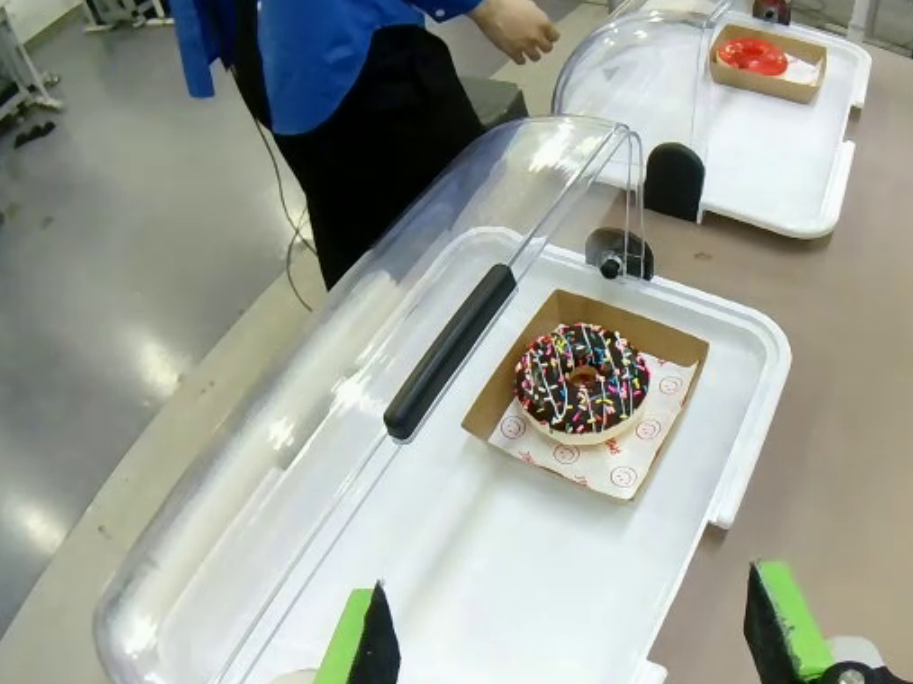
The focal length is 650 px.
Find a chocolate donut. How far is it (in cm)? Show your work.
Position in the image: (580, 377)
Edge pixels: (535, 343), (627, 424)
Size in the image = √((627 - 535)² + (424 - 343)²) = 123 px
Real size ≈ 8.8 cm
Distance from the camera = focal length · real size / size in the image = 650 · 8.8 / 123 = 46.5 cm
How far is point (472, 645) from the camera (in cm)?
38.6
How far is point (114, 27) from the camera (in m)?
3.519
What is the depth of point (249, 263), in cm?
188.4
